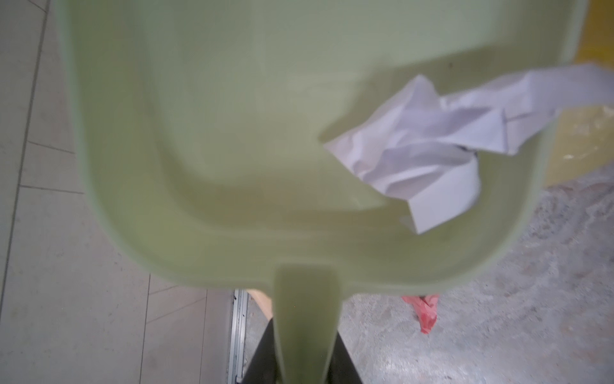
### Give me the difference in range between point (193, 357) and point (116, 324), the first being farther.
11.4 cm.

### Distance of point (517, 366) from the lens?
31.1 cm.

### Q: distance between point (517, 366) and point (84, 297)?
56.5 cm.

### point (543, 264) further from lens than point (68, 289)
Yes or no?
Yes.

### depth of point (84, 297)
21.9 cm.

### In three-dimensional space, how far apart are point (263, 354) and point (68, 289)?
25.2 cm.

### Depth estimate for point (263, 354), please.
7.0 cm.

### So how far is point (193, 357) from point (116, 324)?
16.5 cm.

